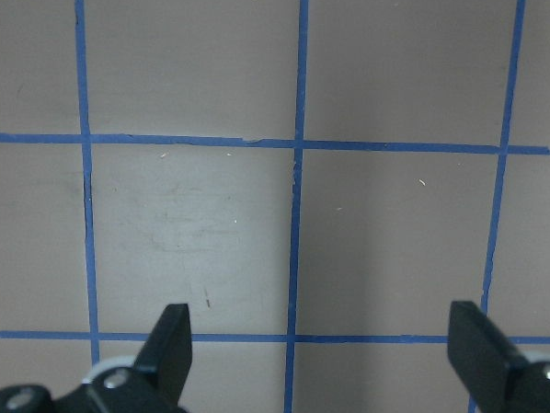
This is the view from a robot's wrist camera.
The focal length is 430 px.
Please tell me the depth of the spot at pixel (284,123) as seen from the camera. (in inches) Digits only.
19.0
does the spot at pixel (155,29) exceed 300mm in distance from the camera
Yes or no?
Yes.
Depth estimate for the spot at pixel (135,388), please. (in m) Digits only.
0.096
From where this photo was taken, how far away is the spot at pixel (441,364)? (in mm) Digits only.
537
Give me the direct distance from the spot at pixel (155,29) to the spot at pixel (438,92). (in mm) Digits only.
317
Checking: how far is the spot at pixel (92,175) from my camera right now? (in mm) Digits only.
491
